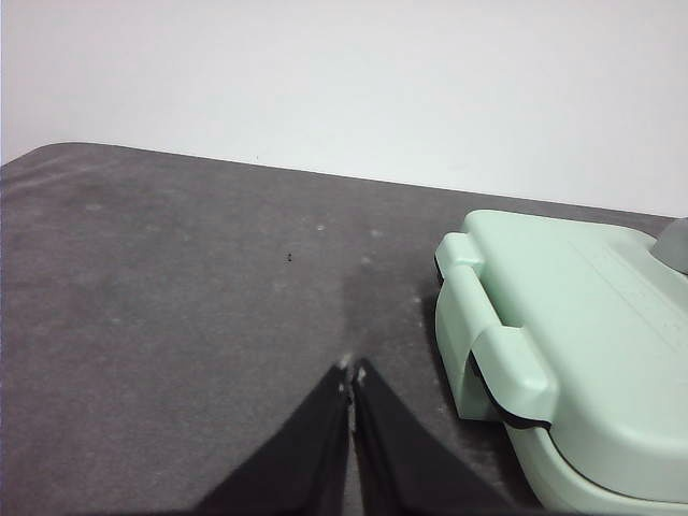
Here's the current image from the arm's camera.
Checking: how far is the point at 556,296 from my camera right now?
29.2 centimetres

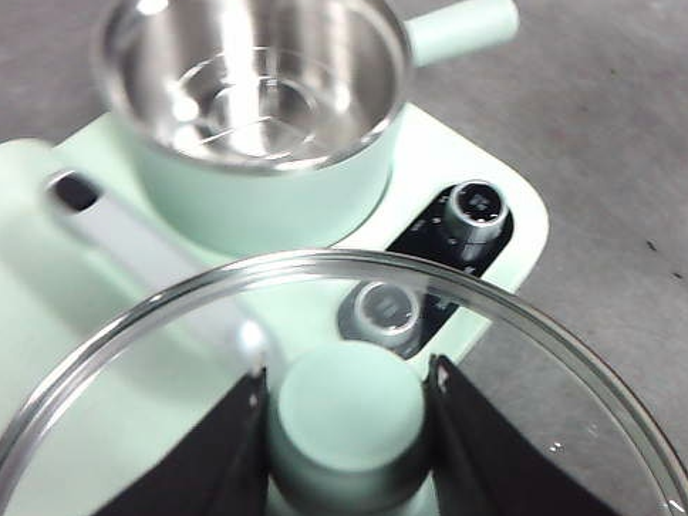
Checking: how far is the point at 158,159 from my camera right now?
29.6 centimetres

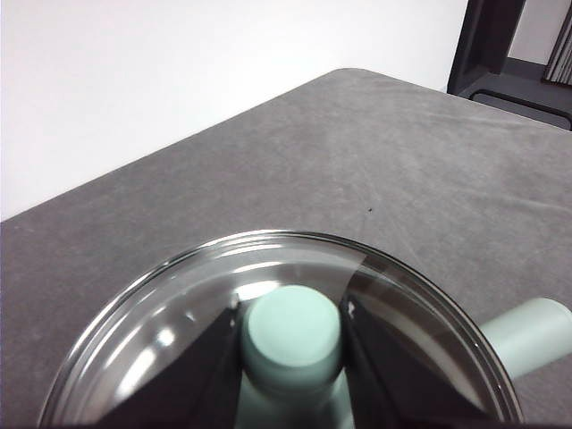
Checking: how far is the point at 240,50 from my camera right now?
59.4 centimetres

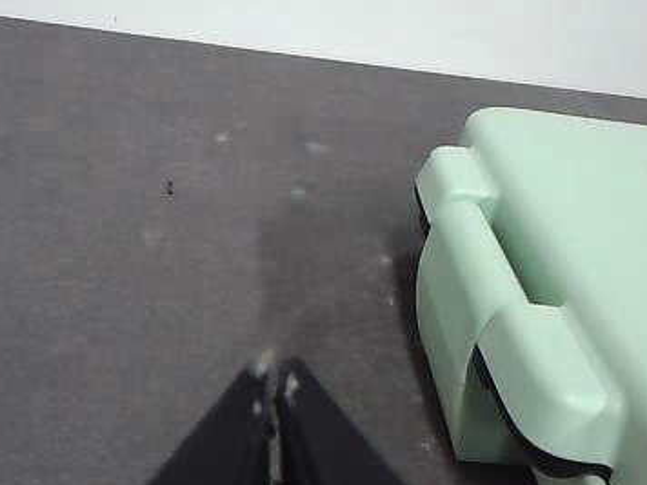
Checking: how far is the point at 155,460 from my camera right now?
29.2 centimetres

